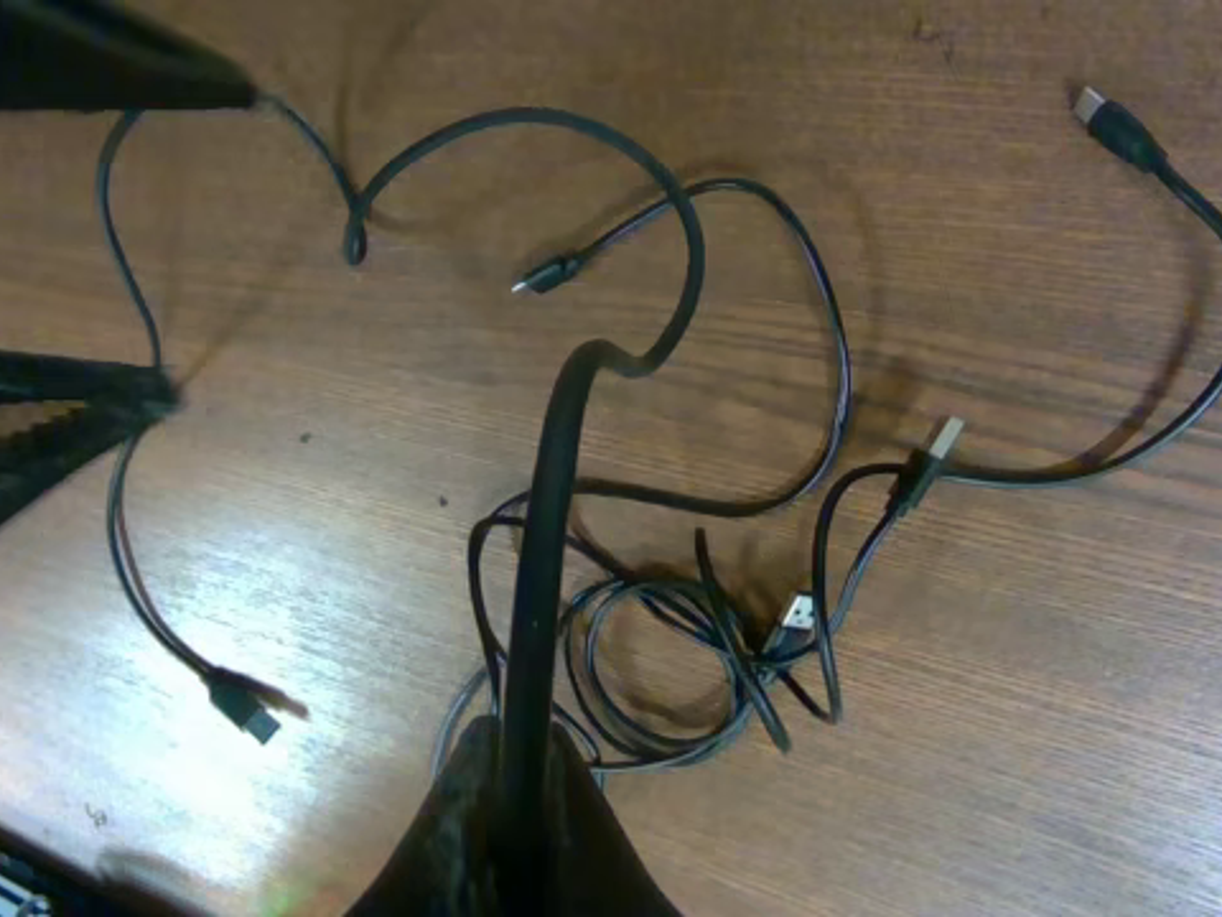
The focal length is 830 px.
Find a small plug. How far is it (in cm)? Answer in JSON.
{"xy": [1111, 123], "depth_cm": 22.2}
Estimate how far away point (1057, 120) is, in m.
0.233
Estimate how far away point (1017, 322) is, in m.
0.244
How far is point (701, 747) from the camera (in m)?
0.298
